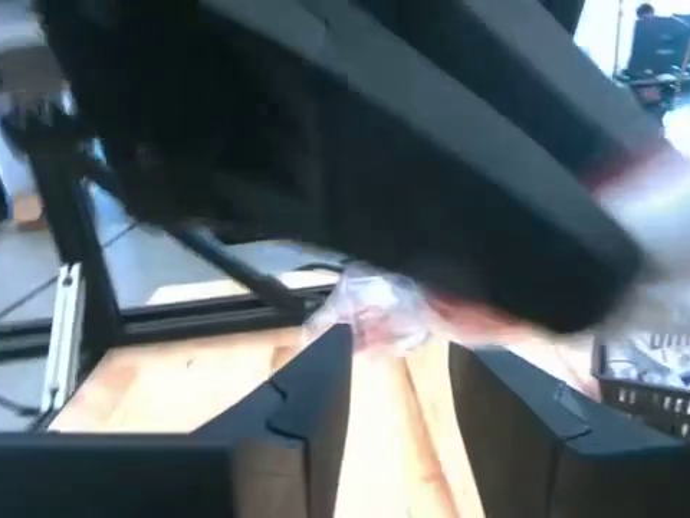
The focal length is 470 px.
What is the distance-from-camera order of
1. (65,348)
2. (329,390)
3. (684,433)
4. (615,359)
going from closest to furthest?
(329,390)
(684,433)
(615,359)
(65,348)

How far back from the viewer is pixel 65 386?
47.7 centimetres

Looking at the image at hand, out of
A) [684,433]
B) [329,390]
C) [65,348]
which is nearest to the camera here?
[329,390]

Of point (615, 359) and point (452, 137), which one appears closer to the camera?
point (452, 137)

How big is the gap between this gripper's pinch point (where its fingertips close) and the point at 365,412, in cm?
31.8

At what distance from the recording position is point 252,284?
1.860ft

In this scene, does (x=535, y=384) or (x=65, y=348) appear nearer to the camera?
(x=535, y=384)

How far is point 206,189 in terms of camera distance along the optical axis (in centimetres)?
8.0

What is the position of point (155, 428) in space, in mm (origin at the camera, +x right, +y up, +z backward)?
(-167, -150, -419)

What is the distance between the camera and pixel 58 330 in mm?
495

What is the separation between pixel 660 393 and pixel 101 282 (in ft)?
1.818

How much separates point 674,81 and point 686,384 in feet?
11.761

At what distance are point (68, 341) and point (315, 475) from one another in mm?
521

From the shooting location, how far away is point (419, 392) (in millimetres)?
423

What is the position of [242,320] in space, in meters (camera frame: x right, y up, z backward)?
(-0.124, -0.074, -0.572)

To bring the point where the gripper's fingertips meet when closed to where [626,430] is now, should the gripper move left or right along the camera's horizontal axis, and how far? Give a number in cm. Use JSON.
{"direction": "right", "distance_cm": 2.1}

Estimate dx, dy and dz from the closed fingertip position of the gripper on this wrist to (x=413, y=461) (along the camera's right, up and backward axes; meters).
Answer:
(0.035, -0.132, -0.236)

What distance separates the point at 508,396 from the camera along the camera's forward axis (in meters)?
0.073

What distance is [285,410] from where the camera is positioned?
0.213ft

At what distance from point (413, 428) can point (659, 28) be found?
371.6cm

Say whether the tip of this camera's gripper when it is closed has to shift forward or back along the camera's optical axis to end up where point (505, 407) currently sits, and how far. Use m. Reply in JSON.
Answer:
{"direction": "back", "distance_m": 0.034}

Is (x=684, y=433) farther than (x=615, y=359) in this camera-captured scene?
No

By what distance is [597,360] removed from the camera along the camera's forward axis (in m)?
0.360

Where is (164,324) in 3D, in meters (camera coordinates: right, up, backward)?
(-0.222, -0.081, -0.585)

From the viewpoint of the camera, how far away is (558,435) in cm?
5.9

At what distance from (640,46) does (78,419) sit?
149.92 inches

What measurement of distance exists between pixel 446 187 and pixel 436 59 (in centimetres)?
2.0
